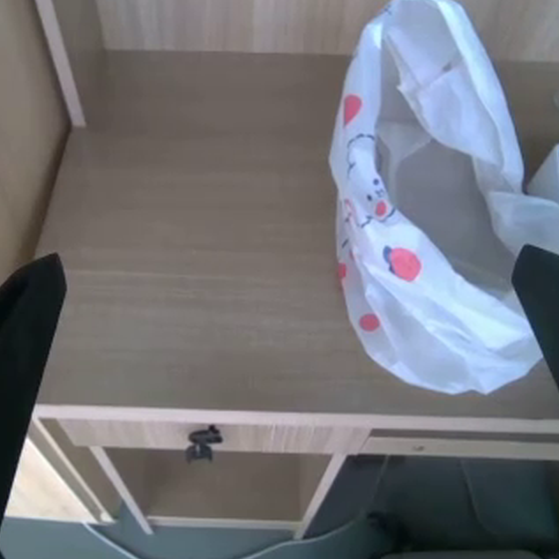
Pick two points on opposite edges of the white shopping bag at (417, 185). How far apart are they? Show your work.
True size ≈ 27.2 cm
Endpoints: (351, 63), (520, 376)
Size in the image = √((520 - 351)² + (376 - 63)²) = 356 px
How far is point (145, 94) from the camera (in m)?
0.68
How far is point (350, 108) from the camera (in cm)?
44.8
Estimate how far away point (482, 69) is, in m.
0.51
